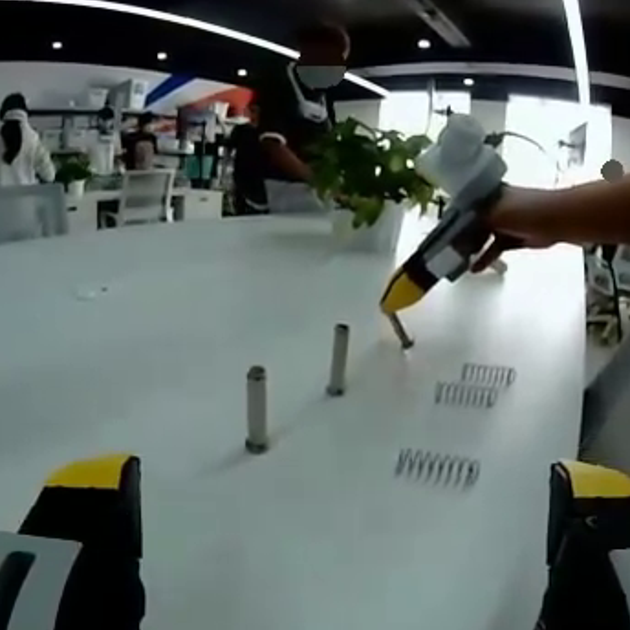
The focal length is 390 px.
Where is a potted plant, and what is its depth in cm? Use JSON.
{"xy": [365, 165], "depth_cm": 85.7}
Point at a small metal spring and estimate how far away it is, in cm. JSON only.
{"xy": [418, 464], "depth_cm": 23.0}
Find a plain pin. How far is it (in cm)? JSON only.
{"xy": [336, 389], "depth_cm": 30.0}
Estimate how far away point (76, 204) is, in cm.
228.5
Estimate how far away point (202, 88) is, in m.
4.42
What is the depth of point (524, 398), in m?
0.32
